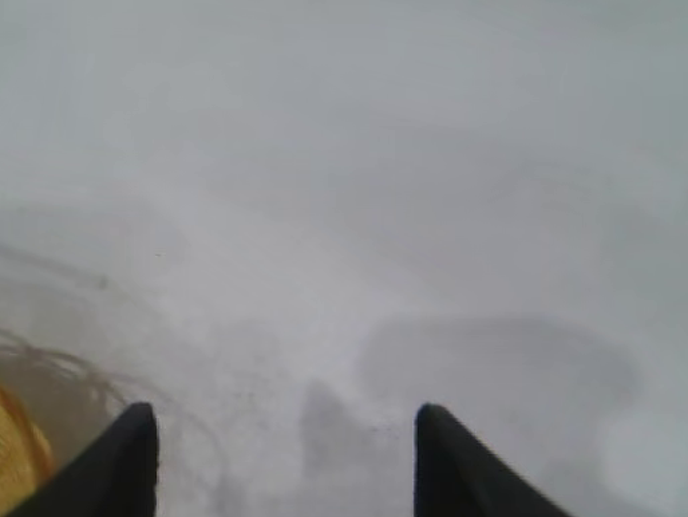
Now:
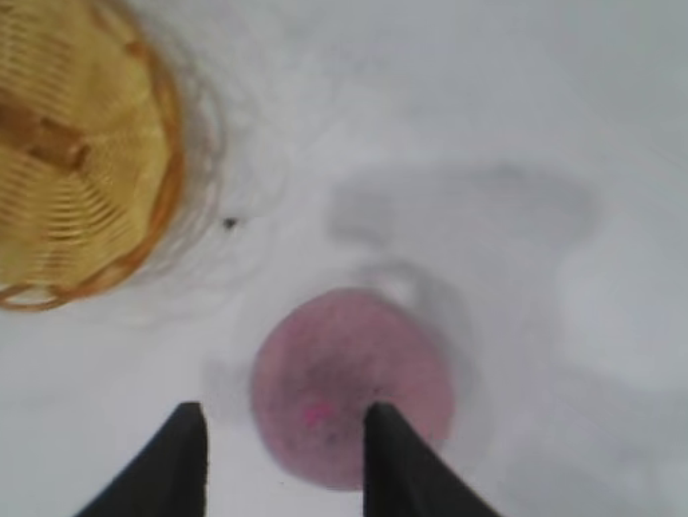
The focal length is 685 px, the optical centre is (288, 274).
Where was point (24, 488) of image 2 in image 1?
out of view
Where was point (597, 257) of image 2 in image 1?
hidden
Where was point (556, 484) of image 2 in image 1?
out of view
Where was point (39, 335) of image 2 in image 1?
out of view
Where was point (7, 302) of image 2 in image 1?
out of view
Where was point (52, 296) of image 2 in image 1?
out of view
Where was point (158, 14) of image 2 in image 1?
[36, 356]
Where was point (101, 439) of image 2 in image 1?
out of view
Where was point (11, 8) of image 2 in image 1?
out of view
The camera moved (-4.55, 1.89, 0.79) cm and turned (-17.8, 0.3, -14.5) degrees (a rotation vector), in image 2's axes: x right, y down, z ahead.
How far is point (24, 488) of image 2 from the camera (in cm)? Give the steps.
Match in image 1: out of view, so can't triangulate
Depth by eye ~ 27.1 cm
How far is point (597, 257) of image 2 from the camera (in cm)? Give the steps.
Match in image 1: hidden, so can't triangulate
Depth by eye ~ 22.0 cm
